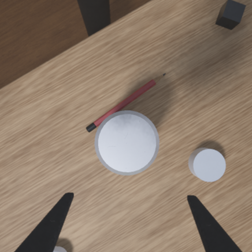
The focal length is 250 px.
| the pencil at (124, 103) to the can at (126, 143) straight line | 4.9 inches |
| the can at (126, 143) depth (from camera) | 10.0 inches |
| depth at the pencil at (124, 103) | 14.4 inches |
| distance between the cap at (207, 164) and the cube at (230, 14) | 8.4 inches |
